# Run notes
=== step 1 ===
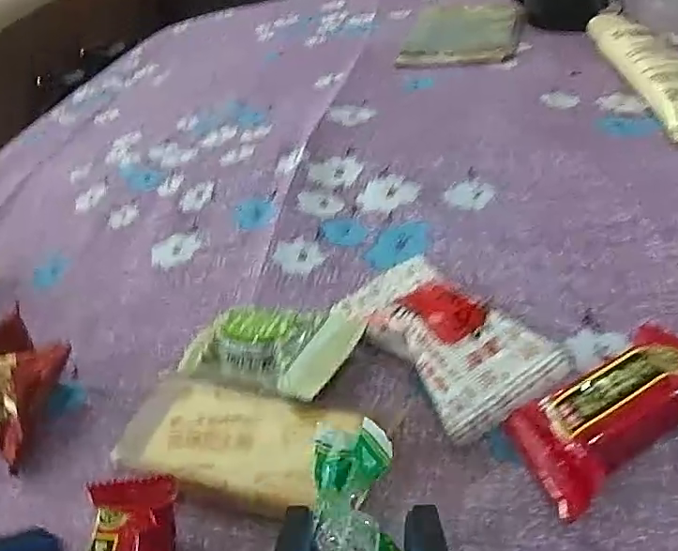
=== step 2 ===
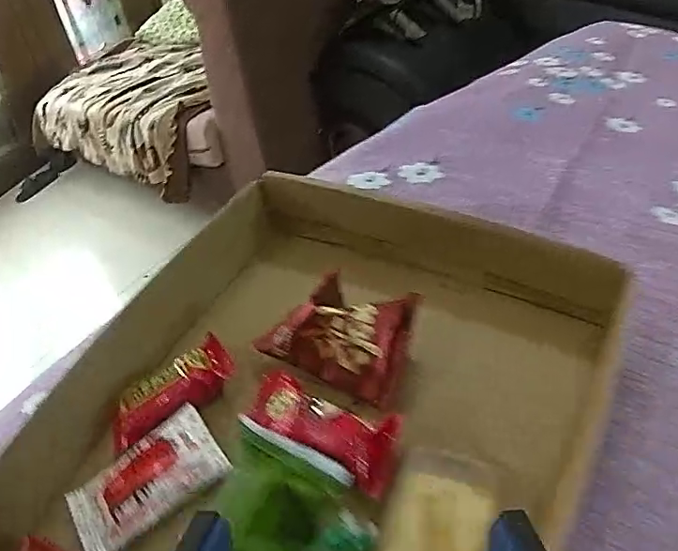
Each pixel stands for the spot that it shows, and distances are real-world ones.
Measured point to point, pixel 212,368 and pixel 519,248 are 14.7 centimetres apart.
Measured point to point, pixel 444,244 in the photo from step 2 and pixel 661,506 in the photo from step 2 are 15.5 centimetres apart.
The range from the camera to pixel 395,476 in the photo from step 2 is 20.9 centimetres.
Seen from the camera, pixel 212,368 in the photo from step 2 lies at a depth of 24.7 centimetres.
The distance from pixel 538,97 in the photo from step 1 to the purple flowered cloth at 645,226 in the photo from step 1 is 12.9 centimetres.
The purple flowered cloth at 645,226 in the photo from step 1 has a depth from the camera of 19.9 centimetres.
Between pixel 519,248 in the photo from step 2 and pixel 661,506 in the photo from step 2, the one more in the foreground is pixel 661,506 in the photo from step 2.
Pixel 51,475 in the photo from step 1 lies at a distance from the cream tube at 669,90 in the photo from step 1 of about 33.0 centimetres.
